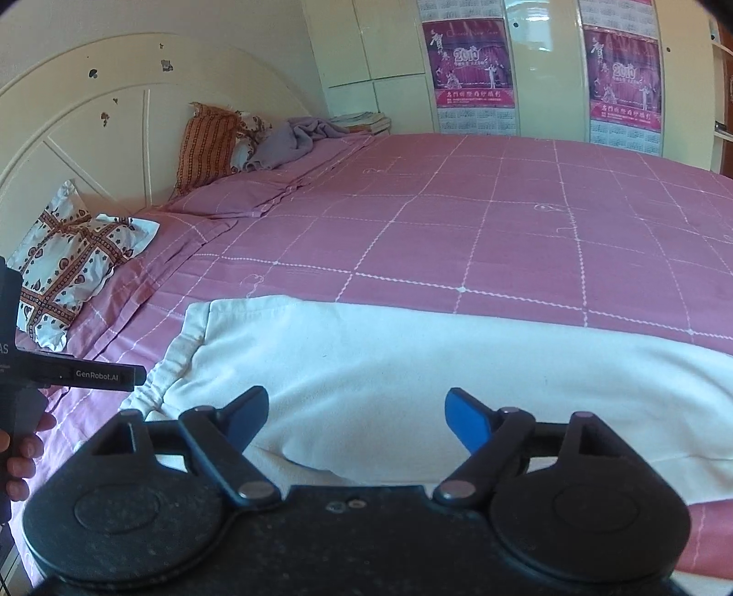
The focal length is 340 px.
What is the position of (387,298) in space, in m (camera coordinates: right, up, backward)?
(0.035, 0.017, -0.405)

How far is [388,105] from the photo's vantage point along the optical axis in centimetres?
145.5

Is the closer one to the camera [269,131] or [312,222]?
[312,222]

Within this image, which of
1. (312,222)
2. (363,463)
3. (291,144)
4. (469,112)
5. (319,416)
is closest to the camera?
(363,463)

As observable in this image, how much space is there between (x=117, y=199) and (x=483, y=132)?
148.7cm

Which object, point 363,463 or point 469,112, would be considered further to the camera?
point 469,112

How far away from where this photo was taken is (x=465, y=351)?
0.309 metres

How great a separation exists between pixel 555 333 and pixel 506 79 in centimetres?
140.3

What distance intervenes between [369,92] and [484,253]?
143.5 cm

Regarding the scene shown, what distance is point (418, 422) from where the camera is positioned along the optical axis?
0.861 feet

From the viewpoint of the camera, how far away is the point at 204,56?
849 mm

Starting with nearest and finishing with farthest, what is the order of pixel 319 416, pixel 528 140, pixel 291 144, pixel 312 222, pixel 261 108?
pixel 319 416
pixel 312 222
pixel 528 140
pixel 291 144
pixel 261 108

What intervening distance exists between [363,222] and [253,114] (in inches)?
31.47

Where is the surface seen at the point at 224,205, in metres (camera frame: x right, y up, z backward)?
(-0.319, 0.254, -0.745)

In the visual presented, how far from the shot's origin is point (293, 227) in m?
0.610

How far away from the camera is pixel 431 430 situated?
255 millimetres

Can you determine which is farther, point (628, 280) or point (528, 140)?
point (528, 140)

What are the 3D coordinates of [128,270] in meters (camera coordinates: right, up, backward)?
(-0.463, 0.084, -0.577)

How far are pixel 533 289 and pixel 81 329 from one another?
0.724 m

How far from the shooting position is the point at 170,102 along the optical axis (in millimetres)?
801

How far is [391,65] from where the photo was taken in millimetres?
1301

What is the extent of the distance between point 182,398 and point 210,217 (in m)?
0.525

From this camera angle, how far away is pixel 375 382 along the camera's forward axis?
305 millimetres
